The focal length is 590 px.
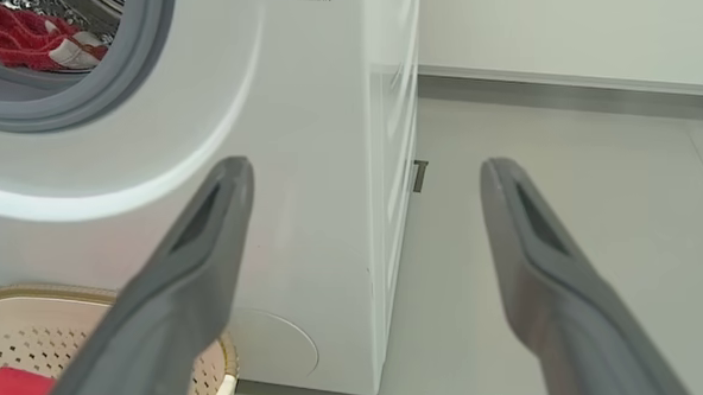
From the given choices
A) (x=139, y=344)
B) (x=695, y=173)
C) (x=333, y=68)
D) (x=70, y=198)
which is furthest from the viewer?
(x=695, y=173)

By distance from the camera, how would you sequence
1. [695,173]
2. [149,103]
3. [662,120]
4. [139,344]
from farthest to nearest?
[662,120]
[695,173]
[149,103]
[139,344]

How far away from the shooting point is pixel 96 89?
40.7cm

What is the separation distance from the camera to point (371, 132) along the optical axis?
1.270 feet

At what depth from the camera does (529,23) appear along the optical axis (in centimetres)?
91.6

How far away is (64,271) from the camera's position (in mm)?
513

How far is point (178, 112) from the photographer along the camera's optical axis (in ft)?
1.351

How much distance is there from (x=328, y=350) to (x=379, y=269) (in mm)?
95

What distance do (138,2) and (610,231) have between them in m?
0.664

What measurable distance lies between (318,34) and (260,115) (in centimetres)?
7.1

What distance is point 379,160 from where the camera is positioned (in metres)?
0.437

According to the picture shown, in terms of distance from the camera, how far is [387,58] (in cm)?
43.8

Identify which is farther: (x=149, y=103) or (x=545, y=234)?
(x=149, y=103)

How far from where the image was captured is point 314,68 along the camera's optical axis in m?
0.358

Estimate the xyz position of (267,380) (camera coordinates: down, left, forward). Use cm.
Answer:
(17.7, 8.2, 57.7)

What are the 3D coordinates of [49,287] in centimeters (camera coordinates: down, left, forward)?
(8.0, 27.2, 52.2)

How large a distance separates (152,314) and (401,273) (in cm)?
66.8

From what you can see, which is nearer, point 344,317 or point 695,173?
point 344,317

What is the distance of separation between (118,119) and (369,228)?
0.203 meters

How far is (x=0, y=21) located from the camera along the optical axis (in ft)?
1.627

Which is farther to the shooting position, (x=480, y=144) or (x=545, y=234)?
(x=480, y=144)

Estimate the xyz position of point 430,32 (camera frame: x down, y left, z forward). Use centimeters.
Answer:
(-27.4, -12.9, 95.3)

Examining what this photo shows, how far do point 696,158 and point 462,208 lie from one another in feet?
1.326
